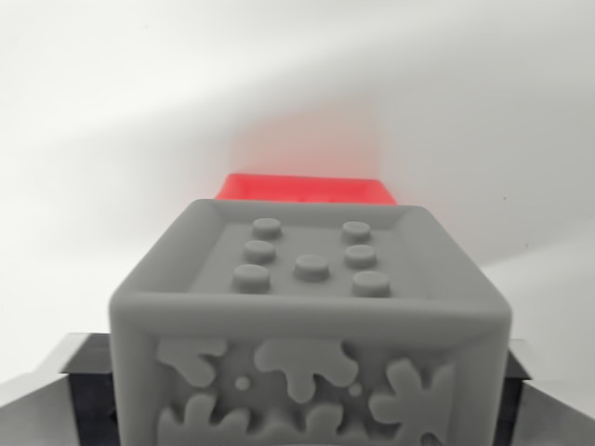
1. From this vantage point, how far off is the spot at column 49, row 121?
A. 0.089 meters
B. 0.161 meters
B. 0.161 meters
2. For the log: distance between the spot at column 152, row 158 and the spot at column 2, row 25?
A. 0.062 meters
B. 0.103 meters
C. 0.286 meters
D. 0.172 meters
A. 0.062 meters
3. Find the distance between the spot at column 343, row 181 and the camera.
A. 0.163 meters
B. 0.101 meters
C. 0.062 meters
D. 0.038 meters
A. 0.163 meters
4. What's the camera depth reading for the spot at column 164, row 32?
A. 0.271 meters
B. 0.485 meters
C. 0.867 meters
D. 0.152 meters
D. 0.152 meters
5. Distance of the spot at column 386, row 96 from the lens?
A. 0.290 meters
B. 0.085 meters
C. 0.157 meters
C. 0.157 meters
